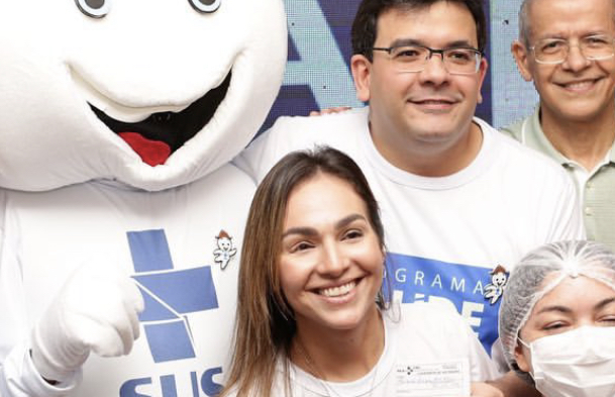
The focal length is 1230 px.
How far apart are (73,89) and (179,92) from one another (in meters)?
0.21

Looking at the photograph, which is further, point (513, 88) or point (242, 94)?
point (513, 88)

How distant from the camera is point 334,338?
2.42m

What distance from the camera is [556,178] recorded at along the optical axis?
277 centimetres

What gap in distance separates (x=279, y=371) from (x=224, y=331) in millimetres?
207

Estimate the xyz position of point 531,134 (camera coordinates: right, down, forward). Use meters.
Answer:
(0.57, -0.16, 3.14)

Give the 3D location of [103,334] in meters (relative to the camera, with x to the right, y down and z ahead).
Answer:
(-0.38, 0.25, 2.27)

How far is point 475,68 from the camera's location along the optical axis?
2678mm

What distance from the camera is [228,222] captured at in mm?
2654

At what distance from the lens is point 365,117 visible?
287cm

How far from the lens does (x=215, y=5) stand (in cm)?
255

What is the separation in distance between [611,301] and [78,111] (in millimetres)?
1108

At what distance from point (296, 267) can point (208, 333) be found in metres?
0.32

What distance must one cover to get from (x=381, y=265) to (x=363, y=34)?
636mm

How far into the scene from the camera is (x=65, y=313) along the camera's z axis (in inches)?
90.0

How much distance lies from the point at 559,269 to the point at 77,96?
1008 mm

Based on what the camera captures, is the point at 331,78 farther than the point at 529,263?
Yes

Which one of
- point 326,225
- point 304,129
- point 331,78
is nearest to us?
point 326,225

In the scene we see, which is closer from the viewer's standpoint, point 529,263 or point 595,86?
point 529,263

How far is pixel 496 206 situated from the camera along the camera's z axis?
269cm

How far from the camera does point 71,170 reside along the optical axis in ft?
8.33

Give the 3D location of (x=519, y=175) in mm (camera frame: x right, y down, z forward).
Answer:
(475, -52, 2749)

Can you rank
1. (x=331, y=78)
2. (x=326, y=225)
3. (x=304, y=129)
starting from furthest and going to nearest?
(x=331, y=78) > (x=304, y=129) > (x=326, y=225)
